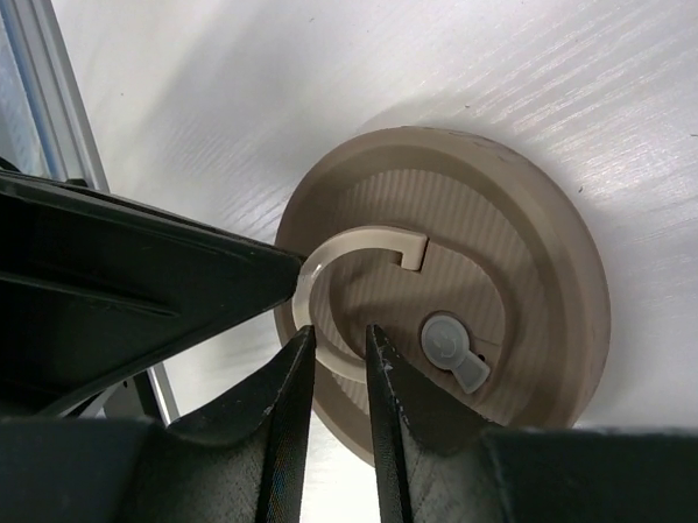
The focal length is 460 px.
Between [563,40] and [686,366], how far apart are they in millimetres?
88

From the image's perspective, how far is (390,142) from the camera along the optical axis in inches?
5.35

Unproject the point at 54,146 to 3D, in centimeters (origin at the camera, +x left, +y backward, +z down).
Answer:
(22.8, -35.1, -8.9)

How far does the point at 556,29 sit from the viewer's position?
11.9 centimetres

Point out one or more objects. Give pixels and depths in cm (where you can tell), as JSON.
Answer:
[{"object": "cream ring handle", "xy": [357, 245]}, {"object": "taupe lid", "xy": [480, 302], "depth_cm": 12.6}]

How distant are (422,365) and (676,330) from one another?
6.8 centimetres

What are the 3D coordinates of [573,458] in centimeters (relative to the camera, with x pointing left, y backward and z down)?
(-1.6, -3.3, 1.4)

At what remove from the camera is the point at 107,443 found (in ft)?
0.109

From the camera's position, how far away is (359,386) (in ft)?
0.541

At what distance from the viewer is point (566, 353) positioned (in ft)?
0.359

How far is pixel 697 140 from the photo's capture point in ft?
0.339

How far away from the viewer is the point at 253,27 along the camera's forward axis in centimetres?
19.3

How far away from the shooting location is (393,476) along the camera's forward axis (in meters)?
0.081

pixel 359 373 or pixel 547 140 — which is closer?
pixel 547 140

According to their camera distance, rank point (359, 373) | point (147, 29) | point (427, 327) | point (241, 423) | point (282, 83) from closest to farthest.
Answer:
point (241, 423) < point (427, 327) < point (359, 373) < point (282, 83) < point (147, 29)

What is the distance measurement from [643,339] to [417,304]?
6.0cm

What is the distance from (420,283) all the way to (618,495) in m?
0.106

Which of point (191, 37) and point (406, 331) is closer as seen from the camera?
point (406, 331)
